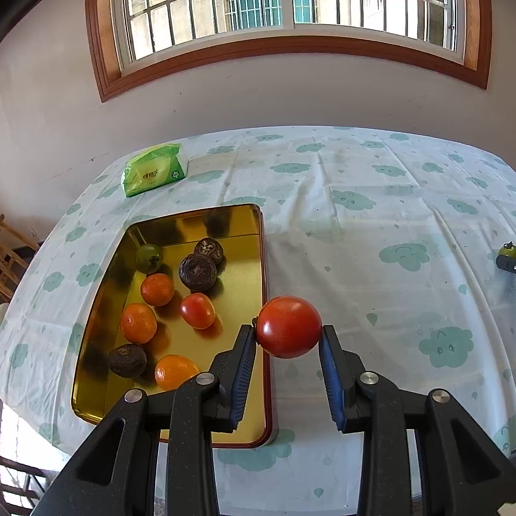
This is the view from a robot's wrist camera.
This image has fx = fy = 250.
If the ratio of the length of the orange fruit at <138, 323> to the length of the green tissue pack were reported as less than 1, would that be an error? Format: JSON Answer: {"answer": "no"}
If a report wrongly lists one of the orange fruit at <138, 323> or the green tissue pack as the smaller, which one does it list? Format: JSON Answer: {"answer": "the green tissue pack"}
If paper is unrolled rightward across the image from beyond both, which of the green tomato at <149, 262> or the red tomato at <288, 325> vanishes under it first? Format: JSON Answer: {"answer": "the green tomato"}
Which half of the frame is the better place to drop a tool that must not touch the green tissue pack, left or right? Format: JSON Answer: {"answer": "right"}
Suppose someone at the camera is told the red tomato at <288, 325> is leftward of the orange fruit at <138, 323>. Were they told the truth? Format: JSON Answer: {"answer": "no"}
Which of the green tissue pack or the orange fruit at <138, 323> would a wiper moving downward from the image's top border reach sooner? Format: JSON Answer: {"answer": "the green tissue pack"}
